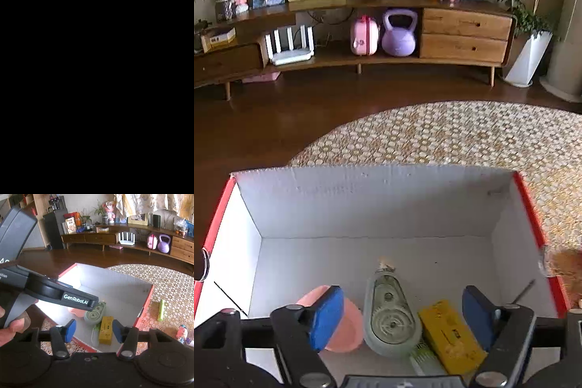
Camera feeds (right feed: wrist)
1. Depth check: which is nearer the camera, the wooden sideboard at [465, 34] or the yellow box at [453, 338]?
yellow box
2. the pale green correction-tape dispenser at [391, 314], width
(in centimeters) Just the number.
4.1
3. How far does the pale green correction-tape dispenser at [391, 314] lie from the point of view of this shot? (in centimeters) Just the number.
25.5
